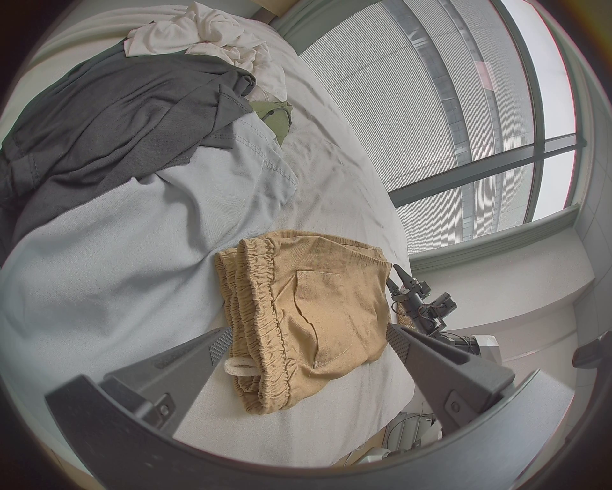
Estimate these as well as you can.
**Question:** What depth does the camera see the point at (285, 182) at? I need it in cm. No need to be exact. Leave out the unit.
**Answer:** 23

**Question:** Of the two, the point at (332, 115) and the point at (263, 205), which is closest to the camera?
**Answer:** point at (263, 205)

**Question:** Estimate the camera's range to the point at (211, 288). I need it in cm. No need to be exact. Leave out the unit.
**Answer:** 12

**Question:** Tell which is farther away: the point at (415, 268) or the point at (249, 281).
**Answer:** point at (415, 268)

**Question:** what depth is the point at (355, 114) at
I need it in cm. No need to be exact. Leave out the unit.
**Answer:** 94

